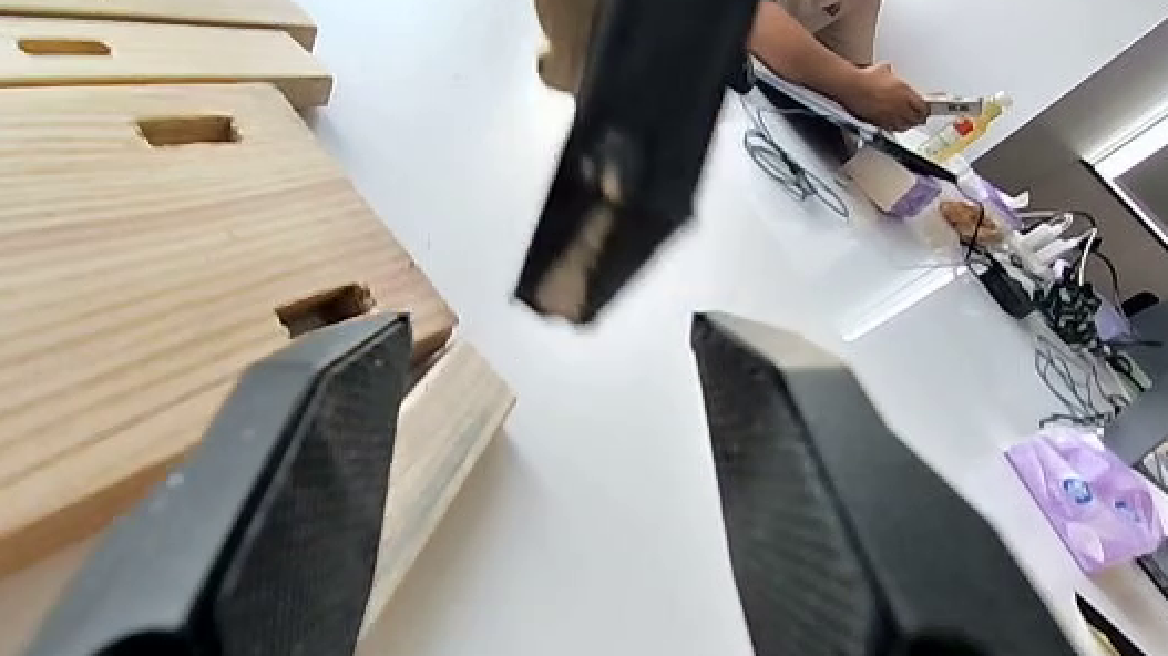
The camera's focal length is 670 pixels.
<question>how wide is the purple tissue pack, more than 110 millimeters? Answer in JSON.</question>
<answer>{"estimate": false}</answer>
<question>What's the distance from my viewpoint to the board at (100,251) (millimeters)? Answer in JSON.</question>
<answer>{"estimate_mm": 196}</answer>
